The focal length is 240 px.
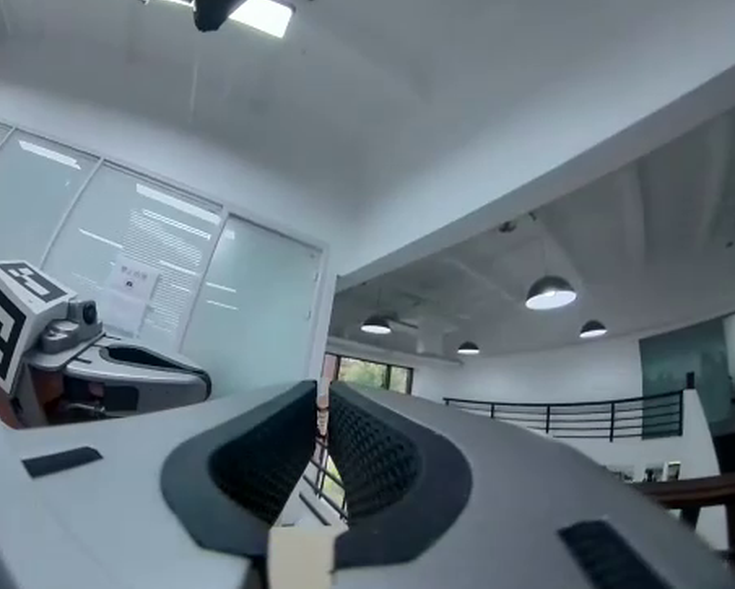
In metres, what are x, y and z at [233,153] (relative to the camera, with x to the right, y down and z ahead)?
(-1.189, -1.266, 1.796)

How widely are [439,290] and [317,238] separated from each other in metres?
4.121

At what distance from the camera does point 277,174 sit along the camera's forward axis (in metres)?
2.036

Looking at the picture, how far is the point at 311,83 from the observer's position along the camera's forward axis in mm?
1761

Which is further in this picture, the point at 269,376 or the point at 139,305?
the point at 269,376

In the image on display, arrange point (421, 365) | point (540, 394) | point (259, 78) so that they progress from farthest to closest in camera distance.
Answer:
point (421, 365) > point (540, 394) > point (259, 78)

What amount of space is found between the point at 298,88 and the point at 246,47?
2.048ft

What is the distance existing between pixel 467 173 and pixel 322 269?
1.376 metres

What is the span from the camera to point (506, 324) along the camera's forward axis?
6403 millimetres

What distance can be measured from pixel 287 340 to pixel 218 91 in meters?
2.579

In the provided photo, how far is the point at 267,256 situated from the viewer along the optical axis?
1879 millimetres

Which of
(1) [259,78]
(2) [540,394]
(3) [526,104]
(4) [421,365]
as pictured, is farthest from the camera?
(4) [421,365]

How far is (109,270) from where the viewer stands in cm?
111.1

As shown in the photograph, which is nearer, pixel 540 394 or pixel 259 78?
pixel 259 78

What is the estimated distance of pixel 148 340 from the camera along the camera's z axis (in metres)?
1.237

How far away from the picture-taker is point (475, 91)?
1.339m

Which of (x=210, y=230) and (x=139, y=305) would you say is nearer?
(x=139, y=305)

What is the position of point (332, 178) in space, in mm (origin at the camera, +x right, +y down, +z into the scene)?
(-351, -1235, 2419)

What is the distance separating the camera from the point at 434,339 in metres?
4.919

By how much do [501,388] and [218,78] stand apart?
8.214 m

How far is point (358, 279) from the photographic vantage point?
2.222m

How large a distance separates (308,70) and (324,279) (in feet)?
6.304

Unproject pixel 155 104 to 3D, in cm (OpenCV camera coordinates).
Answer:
(-191.4, -173.1, 135.9)
